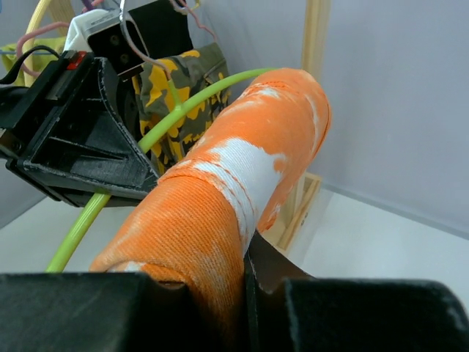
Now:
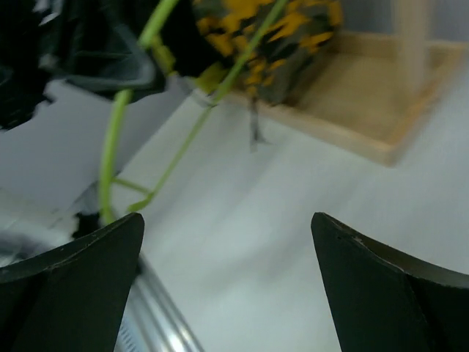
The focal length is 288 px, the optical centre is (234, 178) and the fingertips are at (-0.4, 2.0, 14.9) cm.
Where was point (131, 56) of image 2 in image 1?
[134, 164]
